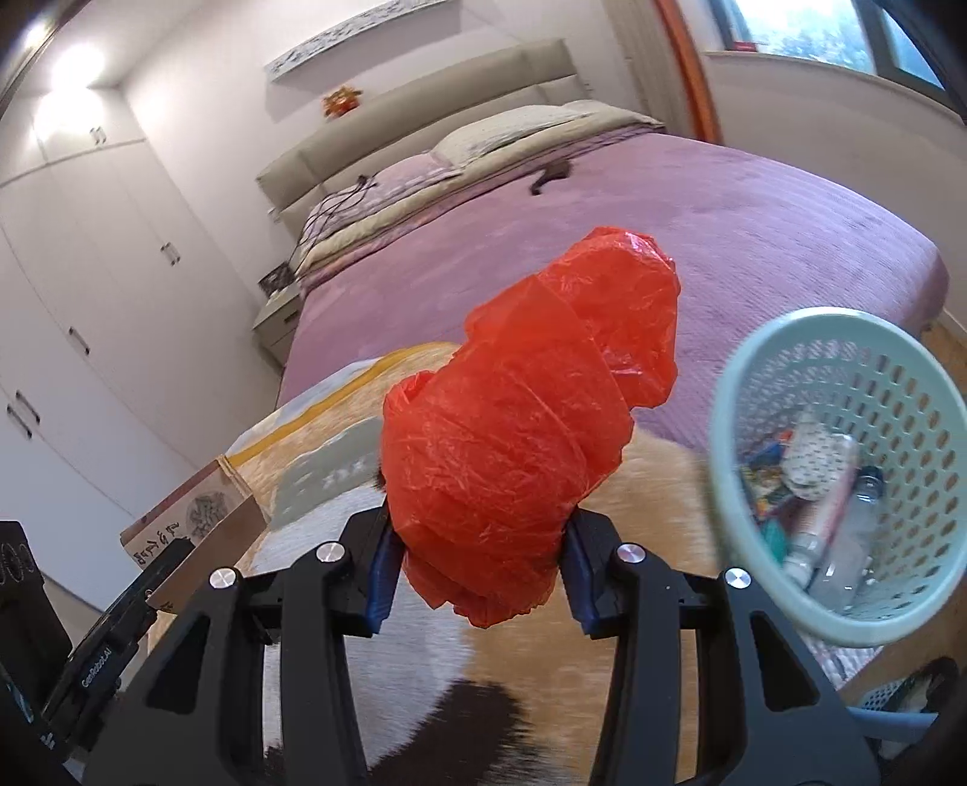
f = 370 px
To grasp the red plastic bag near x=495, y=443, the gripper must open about 4.9 centimetres.
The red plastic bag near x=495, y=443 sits 8.1 centimetres from the camera.
